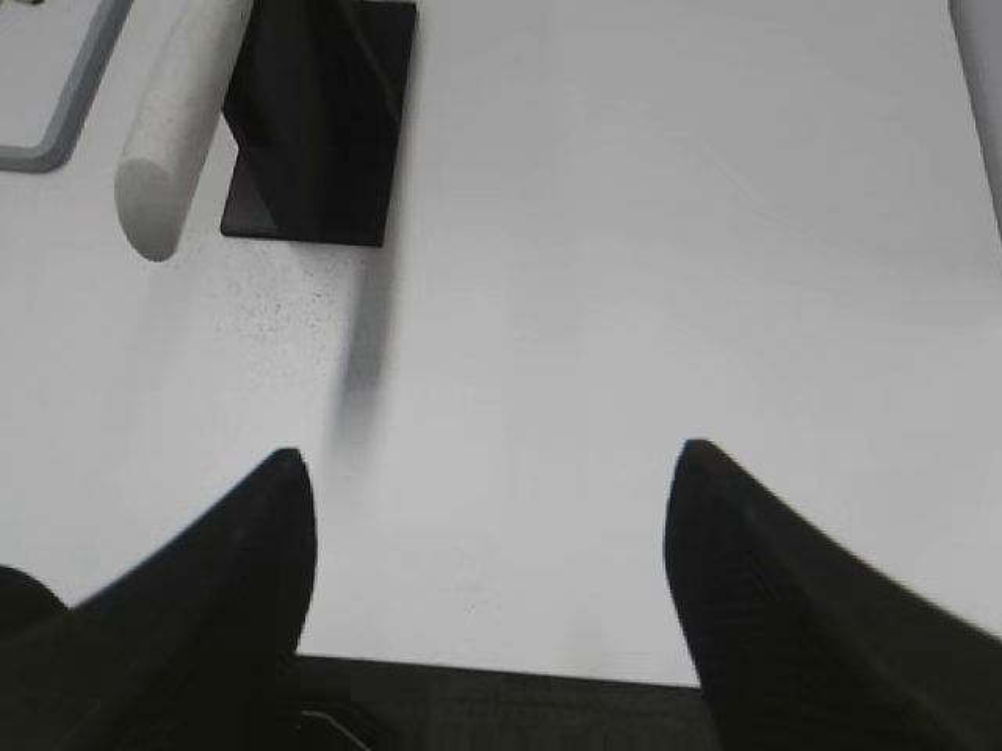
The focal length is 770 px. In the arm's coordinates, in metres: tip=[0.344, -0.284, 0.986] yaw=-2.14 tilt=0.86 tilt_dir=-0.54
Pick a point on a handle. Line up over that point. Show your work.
Handle: at (165, 152)
Spot straight below the gripper: (507, 627)
Offset right in the picture: about -0.092 m
Offset up in the picture: about 0.114 m
Picture right, in the arm's axes = (cos(yaw), sin(yaw)) = (cos(-2.14), sin(-2.14)) = (-0.539, -0.842)
Picture up, in the arm's axes = (-sin(yaw), cos(yaw)) = (0.842, -0.539)
Move = offset right * picture right + offset up * picture up = -0.092 * (-0.539, -0.842) + 0.114 * (0.842, -0.539) = (0.146, 0.016) m
Target = tip + move = (0.344, -0.284) + (0.146, 0.016) = (0.490, -0.268) m
Distance to move = sqrt(0.146^2 + 0.016^2) = 0.147 m
Lined up already (within 0.02 m)? 0.147 >= 0.02, so no
